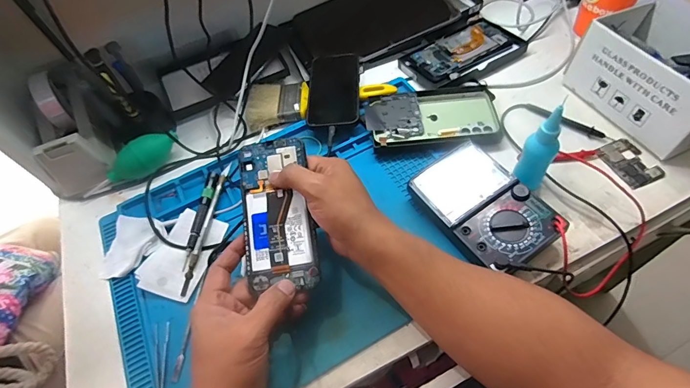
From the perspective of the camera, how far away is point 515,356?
0.325 m

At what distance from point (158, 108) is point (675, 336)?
132.0 cm

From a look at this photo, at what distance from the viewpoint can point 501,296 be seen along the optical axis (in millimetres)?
337

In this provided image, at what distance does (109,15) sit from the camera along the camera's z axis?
558mm

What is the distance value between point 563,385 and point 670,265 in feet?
3.474

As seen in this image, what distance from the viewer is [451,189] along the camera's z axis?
0.444 m

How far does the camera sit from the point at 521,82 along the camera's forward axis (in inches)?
23.27

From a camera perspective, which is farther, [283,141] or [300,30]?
[300,30]

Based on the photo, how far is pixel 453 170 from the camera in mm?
457

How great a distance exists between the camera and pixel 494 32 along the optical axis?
24.92 inches

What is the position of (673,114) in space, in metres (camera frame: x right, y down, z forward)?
(0.379, -0.092, 0.444)

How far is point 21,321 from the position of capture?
62.8 centimetres

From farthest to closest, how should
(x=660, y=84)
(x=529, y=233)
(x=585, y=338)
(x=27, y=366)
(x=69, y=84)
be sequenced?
(x=27, y=366) > (x=69, y=84) > (x=660, y=84) > (x=529, y=233) > (x=585, y=338)

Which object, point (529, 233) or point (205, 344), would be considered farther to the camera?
point (529, 233)

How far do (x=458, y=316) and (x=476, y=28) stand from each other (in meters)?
0.500

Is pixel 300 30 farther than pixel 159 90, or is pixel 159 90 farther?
pixel 300 30

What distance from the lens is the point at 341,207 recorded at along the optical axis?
1.177ft

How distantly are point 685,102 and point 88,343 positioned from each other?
2.345ft

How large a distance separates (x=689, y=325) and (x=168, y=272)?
126.1 centimetres

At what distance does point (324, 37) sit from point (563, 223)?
0.487 meters

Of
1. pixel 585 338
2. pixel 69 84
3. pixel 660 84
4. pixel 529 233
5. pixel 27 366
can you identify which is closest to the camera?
pixel 585 338

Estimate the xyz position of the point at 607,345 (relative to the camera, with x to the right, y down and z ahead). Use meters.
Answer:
(0.219, 0.127, 0.321)

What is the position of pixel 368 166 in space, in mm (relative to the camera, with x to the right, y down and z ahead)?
(32, -37, 520)
